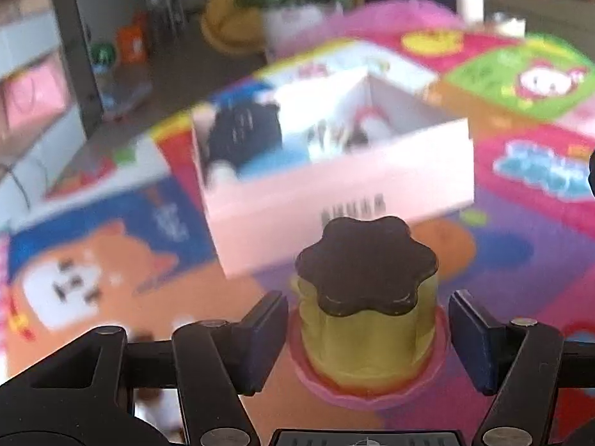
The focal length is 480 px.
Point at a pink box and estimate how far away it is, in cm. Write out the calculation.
Location: (419, 174)
Edge pixels: (202, 194), (468, 129)
Apparent size = √((468 − 202)² + (194 − 129)²) = 274 px
True size ≈ 19.2 cm
Depth = focal length × true size / apparent size = 480 × 19.2 / 274 = 33.6 cm
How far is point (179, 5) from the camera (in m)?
4.974
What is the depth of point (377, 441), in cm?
6.1
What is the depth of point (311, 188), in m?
0.315
